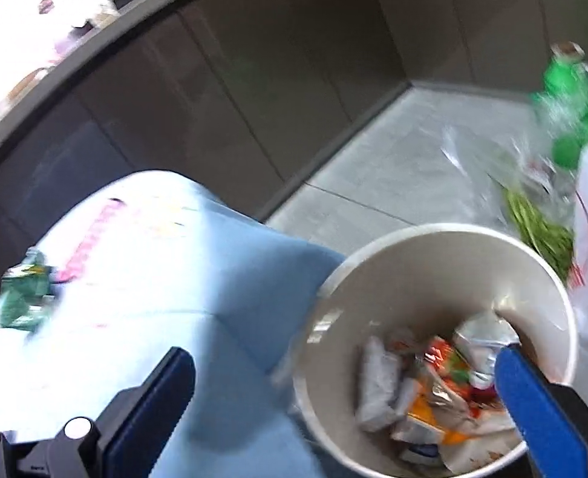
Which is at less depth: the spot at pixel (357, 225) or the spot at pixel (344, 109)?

spot at pixel (357, 225)

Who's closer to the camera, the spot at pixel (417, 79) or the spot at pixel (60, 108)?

spot at pixel (60, 108)

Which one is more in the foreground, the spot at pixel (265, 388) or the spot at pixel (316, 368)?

spot at pixel (265, 388)

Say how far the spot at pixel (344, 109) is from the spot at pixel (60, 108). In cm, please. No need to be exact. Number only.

92

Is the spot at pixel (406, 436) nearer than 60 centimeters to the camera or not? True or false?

True

